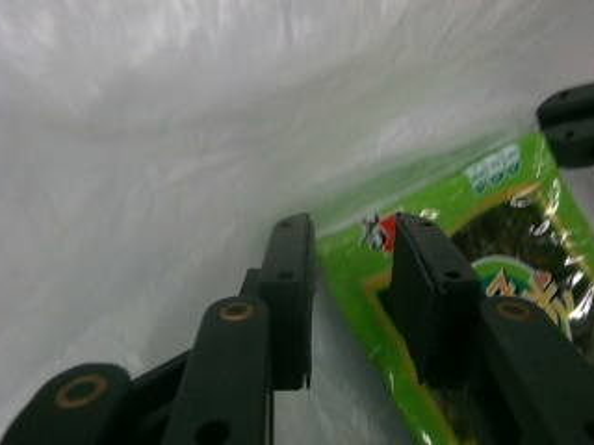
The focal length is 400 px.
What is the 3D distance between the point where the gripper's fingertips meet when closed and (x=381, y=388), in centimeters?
5.7

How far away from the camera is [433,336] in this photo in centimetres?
7.3

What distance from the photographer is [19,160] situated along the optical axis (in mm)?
129

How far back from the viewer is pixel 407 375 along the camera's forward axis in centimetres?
9.9

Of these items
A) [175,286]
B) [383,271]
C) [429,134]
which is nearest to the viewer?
[383,271]

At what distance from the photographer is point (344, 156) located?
15.7 cm

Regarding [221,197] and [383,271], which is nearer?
[383,271]

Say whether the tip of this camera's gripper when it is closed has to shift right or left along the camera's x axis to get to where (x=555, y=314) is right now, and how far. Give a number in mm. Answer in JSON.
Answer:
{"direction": "right", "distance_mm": 72}

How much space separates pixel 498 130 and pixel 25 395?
198 mm

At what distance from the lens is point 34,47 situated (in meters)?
0.140

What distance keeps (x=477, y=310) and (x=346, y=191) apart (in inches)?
3.42

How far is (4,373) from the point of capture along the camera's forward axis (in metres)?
0.114

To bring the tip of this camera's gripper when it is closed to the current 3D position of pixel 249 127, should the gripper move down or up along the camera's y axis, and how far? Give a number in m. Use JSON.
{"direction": "up", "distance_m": 0.043}

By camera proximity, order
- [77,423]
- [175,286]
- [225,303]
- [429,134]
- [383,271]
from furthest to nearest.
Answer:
[429,134]
[175,286]
[383,271]
[225,303]
[77,423]

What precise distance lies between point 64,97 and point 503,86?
18.5cm

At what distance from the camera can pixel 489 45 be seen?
193mm

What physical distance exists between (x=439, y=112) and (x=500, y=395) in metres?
0.138

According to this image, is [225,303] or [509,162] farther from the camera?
[509,162]

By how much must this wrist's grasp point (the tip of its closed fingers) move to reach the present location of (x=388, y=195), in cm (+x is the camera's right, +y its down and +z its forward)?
(2.1, -1.8, 4.0)

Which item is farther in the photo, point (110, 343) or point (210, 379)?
point (110, 343)

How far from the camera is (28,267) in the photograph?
0.400 ft

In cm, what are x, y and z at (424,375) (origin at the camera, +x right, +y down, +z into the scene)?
(2.4, 2.9, 7.6)

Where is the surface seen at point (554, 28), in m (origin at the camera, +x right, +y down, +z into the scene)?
(0.137, -0.104, 0.208)

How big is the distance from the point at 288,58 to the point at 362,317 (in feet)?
0.366

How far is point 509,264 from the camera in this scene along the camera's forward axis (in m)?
0.135

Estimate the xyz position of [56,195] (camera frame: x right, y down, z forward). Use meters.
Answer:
(-0.075, -0.008, 0.129)

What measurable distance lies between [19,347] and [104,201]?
4.8 cm
